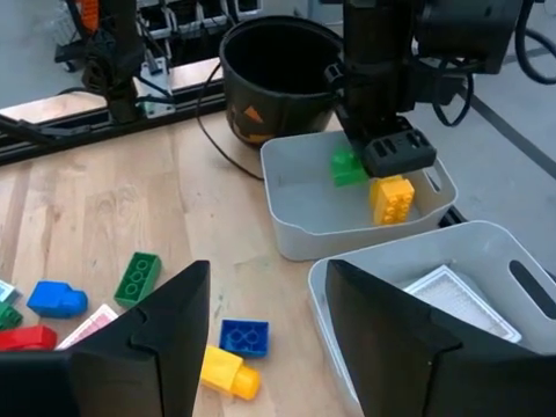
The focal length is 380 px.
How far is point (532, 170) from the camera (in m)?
1.555
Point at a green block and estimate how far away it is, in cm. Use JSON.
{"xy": [1, 319], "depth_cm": 41.1}
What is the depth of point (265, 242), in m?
0.468
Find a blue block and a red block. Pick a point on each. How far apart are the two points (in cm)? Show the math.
Blue block: pixel (243, 336), depth ≈ 37.7 cm
Red block: pixel (35, 337), depth ≈ 38.9 cm
Offset across the image ≈ 21.8 cm
Depth offset = 38.9 - 37.7 = 1.2 cm
Total distance = sqrt(offset across the image^2 + depth offset^2) = sqrt(21.8^2 + 1.2^2) = 21.8 cm
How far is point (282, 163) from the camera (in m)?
0.505
